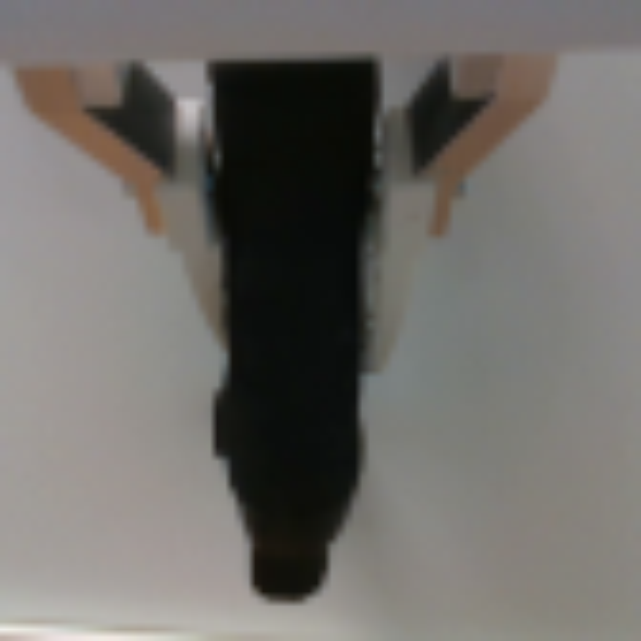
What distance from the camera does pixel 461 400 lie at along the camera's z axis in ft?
1.007

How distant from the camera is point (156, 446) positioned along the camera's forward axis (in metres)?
0.293

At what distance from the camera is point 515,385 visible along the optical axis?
306 millimetres

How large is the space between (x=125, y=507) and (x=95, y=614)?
52 millimetres

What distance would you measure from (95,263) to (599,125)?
18.0 centimetres

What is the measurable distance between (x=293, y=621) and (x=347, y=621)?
2.1 centimetres

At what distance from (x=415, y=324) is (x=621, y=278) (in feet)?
0.255

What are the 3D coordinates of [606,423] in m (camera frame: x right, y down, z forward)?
(0.108, 0.040, 0.314)

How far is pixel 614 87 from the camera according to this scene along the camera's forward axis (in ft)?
0.910

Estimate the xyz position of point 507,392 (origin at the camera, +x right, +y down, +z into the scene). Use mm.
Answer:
(68, 27, 307)

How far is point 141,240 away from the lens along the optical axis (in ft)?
0.899

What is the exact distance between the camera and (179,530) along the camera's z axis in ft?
1.004

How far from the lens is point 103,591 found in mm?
316

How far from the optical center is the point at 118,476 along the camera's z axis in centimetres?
29.6

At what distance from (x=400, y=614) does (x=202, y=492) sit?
0.320ft

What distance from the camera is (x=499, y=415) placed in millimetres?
310

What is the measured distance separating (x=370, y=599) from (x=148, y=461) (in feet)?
0.347

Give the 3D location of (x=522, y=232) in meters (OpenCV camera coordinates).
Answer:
(0.070, -0.032, 0.289)
